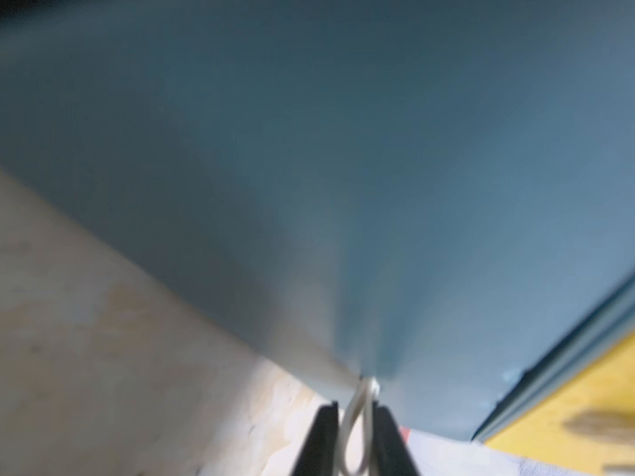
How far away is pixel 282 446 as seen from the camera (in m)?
0.12

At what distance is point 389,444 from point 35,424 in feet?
0.22

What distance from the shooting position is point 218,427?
0.277 feet

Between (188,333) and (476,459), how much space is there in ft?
2.05

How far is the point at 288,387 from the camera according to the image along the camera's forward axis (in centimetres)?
12.3

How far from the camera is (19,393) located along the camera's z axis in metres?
0.04

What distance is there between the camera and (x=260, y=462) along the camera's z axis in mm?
106

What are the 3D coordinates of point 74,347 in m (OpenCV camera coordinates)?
(-0.039, 0.017, 0.052)

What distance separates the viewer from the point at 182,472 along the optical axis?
7.2 centimetres

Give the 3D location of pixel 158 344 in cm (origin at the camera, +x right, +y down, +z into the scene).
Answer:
(-3.4, 2.2, 6.7)

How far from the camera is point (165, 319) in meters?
0.07

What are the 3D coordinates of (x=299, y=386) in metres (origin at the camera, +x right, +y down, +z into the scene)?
(-0.007, 0.062, 0.132)

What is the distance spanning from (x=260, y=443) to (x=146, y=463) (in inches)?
1.98

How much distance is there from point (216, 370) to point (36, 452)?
39 millimetres

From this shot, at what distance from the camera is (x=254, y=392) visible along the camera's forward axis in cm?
10.1

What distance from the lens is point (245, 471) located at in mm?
97
